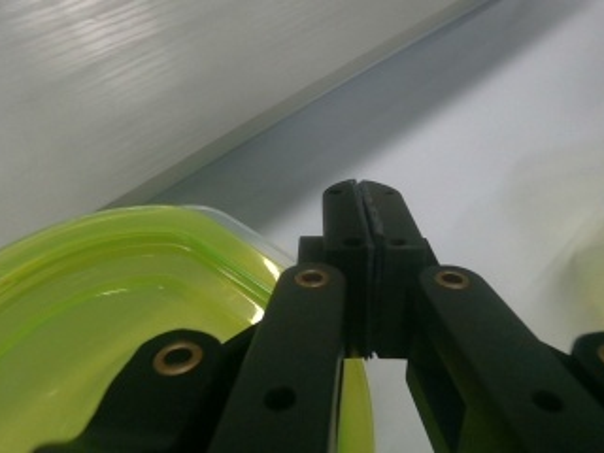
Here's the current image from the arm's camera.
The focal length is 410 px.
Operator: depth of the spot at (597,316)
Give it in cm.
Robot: 16.2 centimeters
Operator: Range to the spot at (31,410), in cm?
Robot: 12.4 centimeters
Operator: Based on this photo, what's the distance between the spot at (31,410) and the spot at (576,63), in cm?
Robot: 29.8 centimeters
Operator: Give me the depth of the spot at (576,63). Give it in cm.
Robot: 22.6 centimeters
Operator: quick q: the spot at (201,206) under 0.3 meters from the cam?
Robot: yes
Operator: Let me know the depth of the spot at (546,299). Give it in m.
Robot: 0.164 meters
